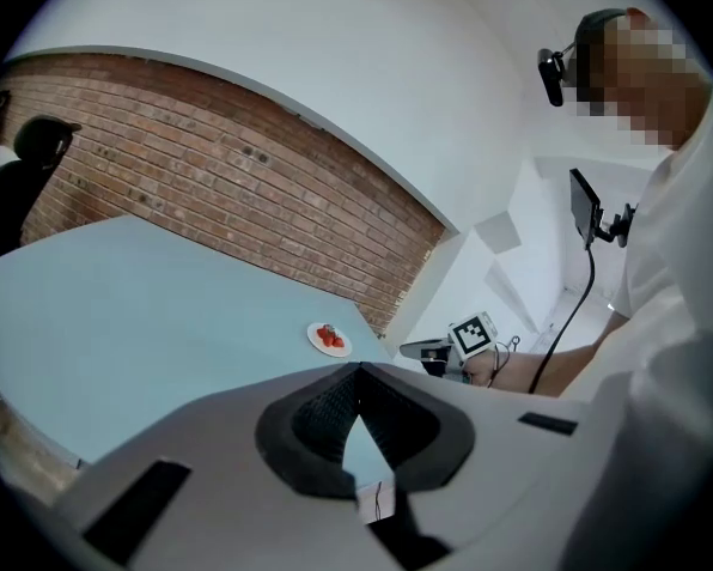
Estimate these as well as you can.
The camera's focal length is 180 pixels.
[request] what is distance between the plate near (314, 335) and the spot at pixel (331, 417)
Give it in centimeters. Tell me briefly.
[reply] Roughly 47.4 centimetres in a straight line.
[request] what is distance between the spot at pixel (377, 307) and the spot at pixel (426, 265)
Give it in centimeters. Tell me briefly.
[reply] Roughly 41.9 centimetres in a straight line.
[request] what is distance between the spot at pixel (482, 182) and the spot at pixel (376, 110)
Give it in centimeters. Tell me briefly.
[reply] Roughly 72.2 centimetres in a straight line.
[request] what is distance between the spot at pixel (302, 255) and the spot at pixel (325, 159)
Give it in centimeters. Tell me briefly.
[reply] Roughly 44.6 centimetres in a straight line.
